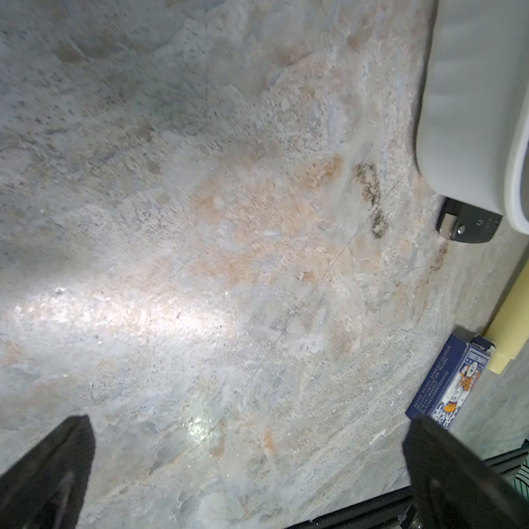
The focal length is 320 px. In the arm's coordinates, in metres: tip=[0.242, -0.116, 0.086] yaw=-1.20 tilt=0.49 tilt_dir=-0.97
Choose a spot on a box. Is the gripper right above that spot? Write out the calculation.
Box: pixel (459, 365)
Where the gripper would land: (173, 303)
Offset right in the picture: about 0.257 m
Offset up in the picture: about -0.122 m
Picture right, in the arm's axes = (cos(yaw), sin(yaw)) = (cos(-1.20), sin(-1.20)) = (0.362, -0.932)
Picture up, in the arm's axes = (-sin(yaw), cos(yaw)) = (0.932, 0.362)
Move = offset right * picture right + offset up * picture up = 0.257 * (0.362, -0.932) + (-0.122) * (0.932, 0.362) = (-0.021, -0.284) m
New position = tip + move = (0.242, -0.116) + (-0.021, -0.284) = (0.221, -0.400) m
Distance to move = sqrt((-0.021)^2 + (-0.284)^2) = 0.285 m
Lined up (within 0.02 m)? 0.285 >= 0.02, so no
